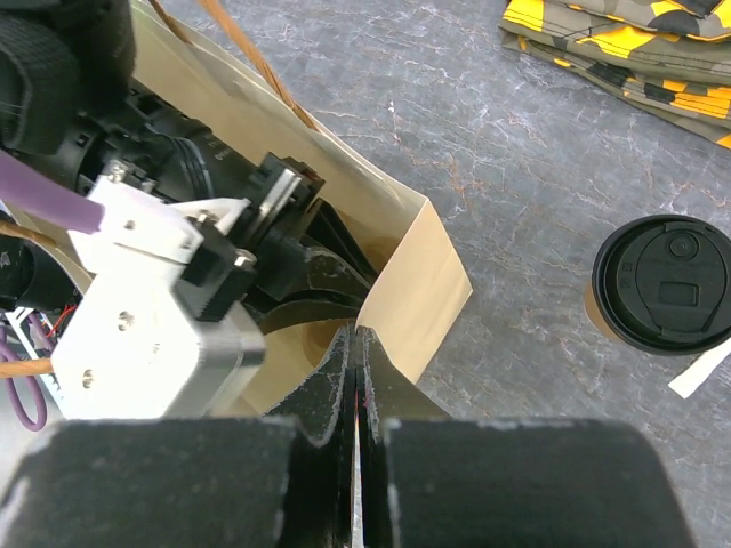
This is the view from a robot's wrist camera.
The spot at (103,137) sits 17 centimeters from the camera.
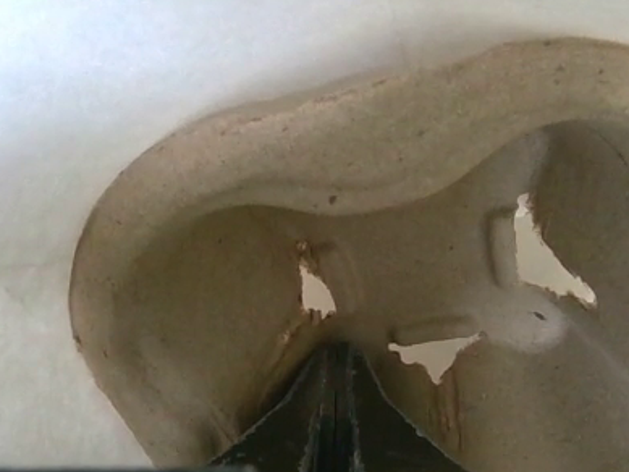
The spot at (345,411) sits 10 centimeters from the camera.
